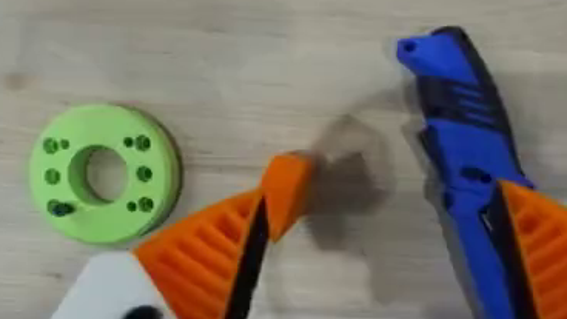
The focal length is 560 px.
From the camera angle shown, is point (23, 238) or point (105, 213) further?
point (23, 238)

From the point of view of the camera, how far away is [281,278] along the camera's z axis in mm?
376

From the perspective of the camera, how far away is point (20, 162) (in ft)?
1.32

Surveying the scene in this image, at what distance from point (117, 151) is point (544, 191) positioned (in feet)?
0.89

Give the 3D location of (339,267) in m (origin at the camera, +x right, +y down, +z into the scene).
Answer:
(0.037, 0.071, 0.370)

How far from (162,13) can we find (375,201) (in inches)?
7.25

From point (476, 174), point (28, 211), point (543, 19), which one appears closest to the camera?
point (476, 174)

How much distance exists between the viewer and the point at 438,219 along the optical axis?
358 mm

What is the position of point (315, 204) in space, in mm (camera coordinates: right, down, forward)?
(21, 29, 370)

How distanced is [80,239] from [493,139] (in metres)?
0.26

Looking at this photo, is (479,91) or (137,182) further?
(137,182)

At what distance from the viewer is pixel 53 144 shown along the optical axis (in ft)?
1.26

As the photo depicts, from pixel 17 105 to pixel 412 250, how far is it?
0.906 ft

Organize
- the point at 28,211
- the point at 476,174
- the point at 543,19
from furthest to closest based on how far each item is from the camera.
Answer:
the point at 28,211, the point at 543,19, the point at 476,174

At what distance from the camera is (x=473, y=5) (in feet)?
1.15

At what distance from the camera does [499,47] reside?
0.35m

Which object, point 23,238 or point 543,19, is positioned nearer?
point 543,19

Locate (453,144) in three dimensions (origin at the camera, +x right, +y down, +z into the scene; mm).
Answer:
(100, -9, 320)

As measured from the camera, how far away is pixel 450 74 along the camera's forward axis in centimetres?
32.0

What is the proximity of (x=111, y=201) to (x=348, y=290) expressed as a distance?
166 millimetres

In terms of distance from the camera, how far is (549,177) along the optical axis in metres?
0.34

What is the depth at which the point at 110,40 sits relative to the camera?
0.39 m

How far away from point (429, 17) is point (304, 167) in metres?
0.13
